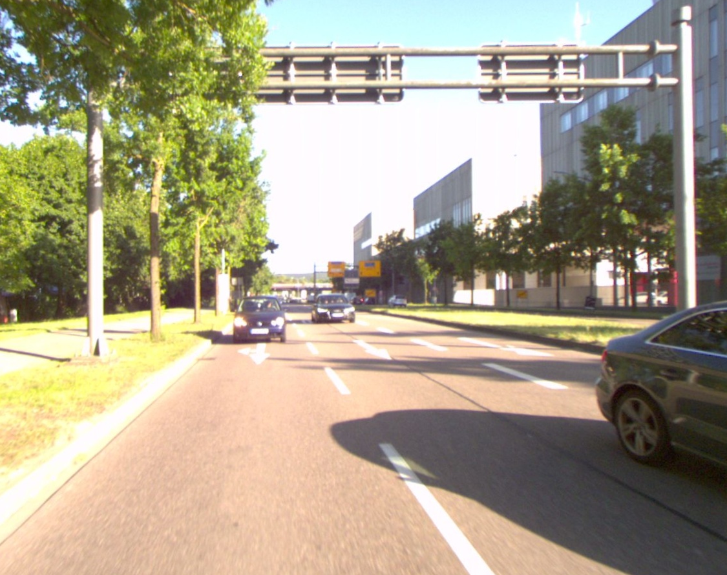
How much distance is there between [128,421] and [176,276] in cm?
6246

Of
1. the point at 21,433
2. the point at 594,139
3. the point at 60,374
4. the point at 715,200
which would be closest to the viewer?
the point at 21,433

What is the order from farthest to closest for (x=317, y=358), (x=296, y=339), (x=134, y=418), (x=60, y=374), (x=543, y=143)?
(x=543, y=143)
(x=296, y=339)
(x=317, y=358)
(x=60, y=374)
(x=134, y=418)

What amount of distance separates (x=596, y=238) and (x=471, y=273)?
1639 inches

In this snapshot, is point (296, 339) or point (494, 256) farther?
point (494, 256)

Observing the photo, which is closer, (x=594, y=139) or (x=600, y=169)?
(x=600, y=169)

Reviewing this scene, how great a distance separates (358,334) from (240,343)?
193 inches

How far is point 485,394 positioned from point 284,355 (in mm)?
6841

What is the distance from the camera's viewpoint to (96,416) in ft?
22.1

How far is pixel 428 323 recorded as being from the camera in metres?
27.0

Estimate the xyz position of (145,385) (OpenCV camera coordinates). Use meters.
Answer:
(-3.62, 1.61, 9.20)

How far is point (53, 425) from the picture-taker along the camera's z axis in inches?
241

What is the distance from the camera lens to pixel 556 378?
21.2 feet

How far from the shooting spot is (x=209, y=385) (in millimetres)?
10453

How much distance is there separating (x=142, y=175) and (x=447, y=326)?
13.2 metres

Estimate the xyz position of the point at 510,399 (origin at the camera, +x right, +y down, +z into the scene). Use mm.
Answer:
(2036, 1638, 9051)

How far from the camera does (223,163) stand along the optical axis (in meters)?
26.3

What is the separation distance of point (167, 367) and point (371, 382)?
13.8ft

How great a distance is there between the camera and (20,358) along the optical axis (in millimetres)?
12784

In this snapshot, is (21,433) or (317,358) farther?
(317,358)

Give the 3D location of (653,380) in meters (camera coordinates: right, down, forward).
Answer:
(2.22, 0.74, 5.09)

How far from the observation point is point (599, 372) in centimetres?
570

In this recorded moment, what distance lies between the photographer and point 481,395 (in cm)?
935
